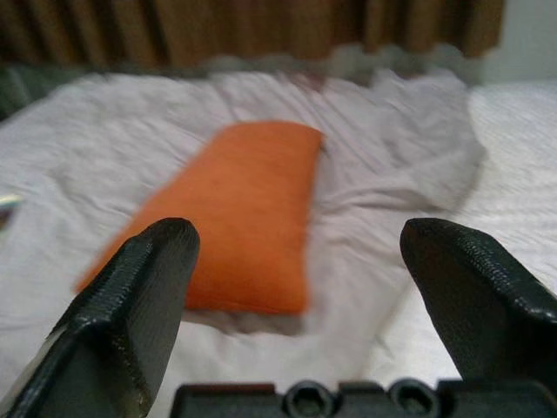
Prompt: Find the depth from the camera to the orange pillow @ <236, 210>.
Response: Close to 387 millimetres.

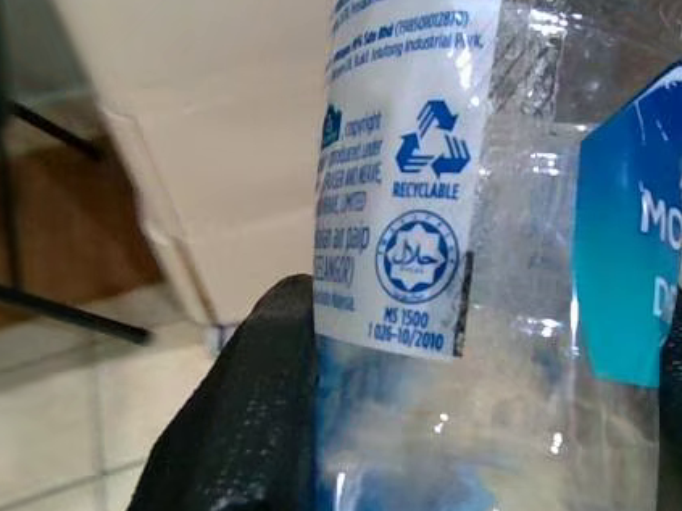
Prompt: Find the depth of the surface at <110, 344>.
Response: Close to 932 millimetres.

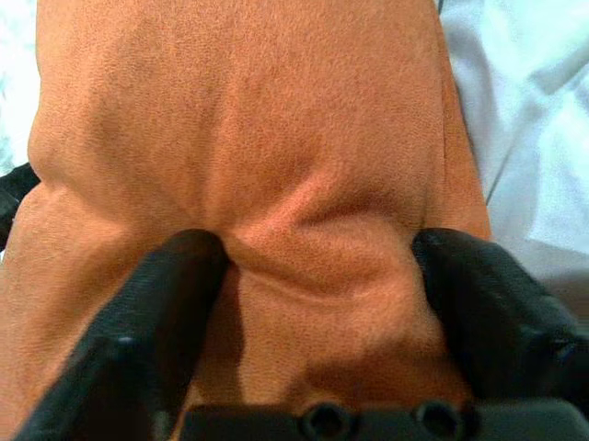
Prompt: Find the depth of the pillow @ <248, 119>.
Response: Close to 84 millimetres.

